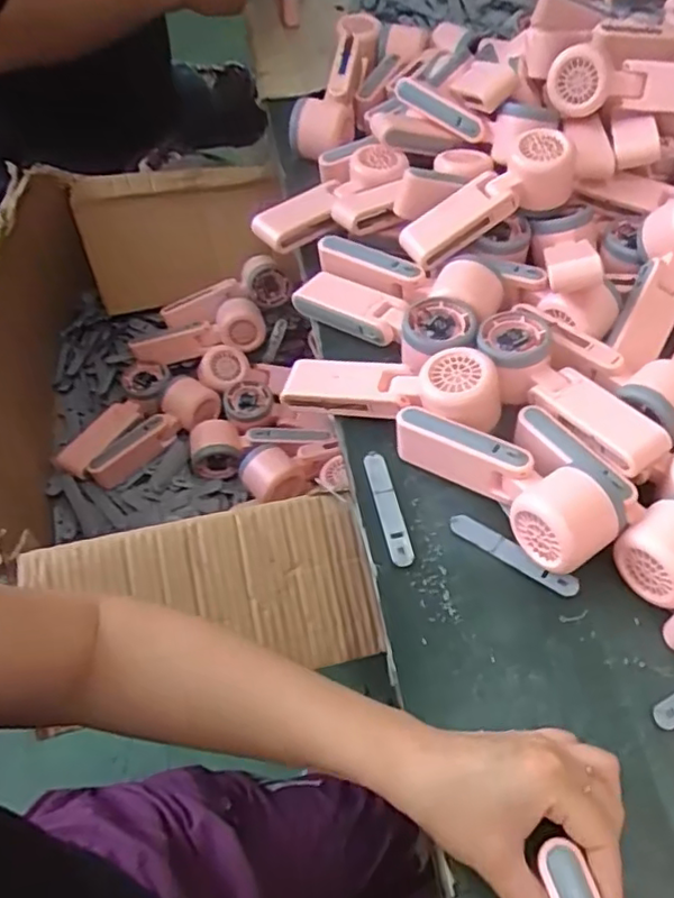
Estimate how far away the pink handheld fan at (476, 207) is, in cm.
58.8
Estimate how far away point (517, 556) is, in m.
0.457
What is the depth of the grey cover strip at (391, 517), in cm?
47.6
